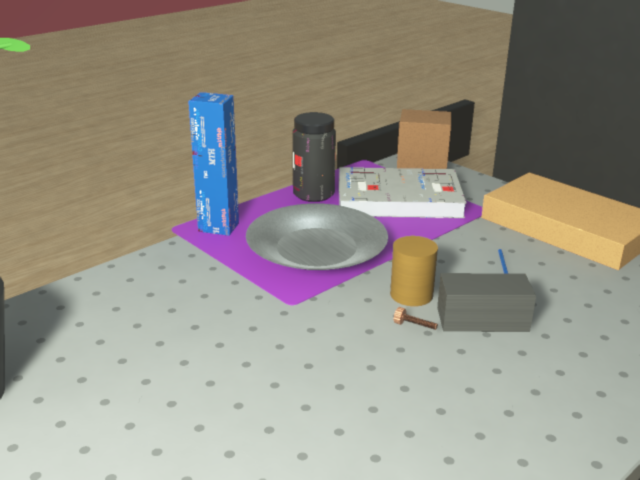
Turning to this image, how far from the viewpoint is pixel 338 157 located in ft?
9.157

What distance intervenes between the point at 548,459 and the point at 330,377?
22.3 centimetres

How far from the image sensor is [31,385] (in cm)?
76.0

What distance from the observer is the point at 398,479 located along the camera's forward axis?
0.654 m

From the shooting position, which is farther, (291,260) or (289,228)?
(289,228)

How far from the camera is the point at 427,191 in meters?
1.119

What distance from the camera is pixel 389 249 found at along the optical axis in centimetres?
101.2

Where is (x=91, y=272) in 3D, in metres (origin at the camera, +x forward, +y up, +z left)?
(0.956, -0.041, 0.287)

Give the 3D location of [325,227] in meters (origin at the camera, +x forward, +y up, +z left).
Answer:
(1.056, 0.017, -0.008)

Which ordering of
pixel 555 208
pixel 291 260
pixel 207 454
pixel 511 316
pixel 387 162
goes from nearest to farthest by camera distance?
pixel 207 454 → pixel 511 316 → pixel 291 260 → pixel 555 208 → pixel 387 162

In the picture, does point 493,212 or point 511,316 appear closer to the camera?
point 511,316

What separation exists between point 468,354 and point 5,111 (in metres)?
3.498

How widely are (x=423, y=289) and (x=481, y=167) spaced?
240.3 centimetres

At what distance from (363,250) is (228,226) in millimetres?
189

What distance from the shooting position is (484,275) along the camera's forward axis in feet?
2.836

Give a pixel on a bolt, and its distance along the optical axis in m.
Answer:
(403, 317), 0.855 m

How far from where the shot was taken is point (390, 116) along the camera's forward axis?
375.9 centimetres

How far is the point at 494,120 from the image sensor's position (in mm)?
3722
